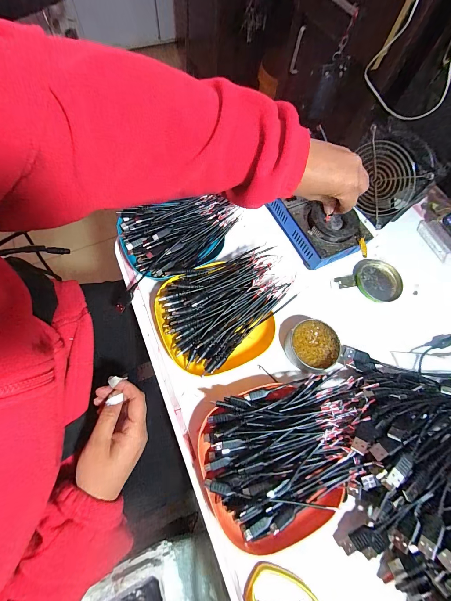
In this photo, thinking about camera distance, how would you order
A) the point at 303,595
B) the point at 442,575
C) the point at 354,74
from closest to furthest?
the point at 442,575 → the point at 303,595 → the point at 354,74

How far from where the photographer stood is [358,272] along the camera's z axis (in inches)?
16.09

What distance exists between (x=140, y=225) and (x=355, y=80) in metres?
0.58

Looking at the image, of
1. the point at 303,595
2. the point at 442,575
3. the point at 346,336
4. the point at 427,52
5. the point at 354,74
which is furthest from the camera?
the point at 354,74

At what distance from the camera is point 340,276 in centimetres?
40.6

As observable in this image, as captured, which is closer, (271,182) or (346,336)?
(271,182)

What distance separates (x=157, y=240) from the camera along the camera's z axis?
350 mm

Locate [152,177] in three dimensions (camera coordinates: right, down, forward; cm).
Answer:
(-7.8, -13.2, 27.1)

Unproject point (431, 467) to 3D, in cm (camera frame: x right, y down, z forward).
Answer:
(20.9, 16.8, 28.0)

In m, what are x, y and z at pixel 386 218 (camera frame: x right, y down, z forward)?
(0.264, -0.136, 0.432)

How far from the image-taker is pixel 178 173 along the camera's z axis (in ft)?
0.89

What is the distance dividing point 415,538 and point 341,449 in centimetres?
9.4

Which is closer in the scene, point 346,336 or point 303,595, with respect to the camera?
point 303,595

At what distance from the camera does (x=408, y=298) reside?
0.40m

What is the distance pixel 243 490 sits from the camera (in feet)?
0.88

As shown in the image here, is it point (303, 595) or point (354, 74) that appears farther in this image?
point (354, 74)

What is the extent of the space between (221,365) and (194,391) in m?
0.05

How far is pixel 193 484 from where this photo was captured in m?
0.29

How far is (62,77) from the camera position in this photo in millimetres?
198

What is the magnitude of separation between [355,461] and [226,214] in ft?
1.09

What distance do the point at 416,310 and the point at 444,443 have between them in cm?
18.0

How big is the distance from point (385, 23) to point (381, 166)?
0.994ft

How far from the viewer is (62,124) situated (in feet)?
0.68
